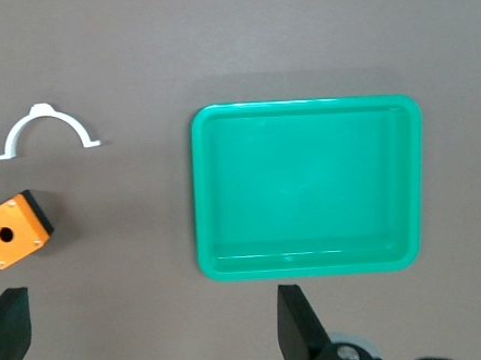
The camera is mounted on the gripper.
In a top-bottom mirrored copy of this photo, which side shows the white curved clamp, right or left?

Left

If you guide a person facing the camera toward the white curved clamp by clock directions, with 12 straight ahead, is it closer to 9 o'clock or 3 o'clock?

3 o'clock

